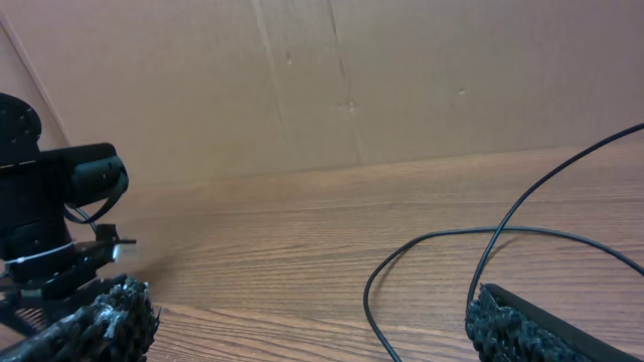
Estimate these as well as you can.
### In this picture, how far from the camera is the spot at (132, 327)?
about 8.1 centimetres

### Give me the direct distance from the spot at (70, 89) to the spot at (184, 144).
about 33.4 centimetres

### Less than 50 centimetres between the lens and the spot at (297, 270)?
yep

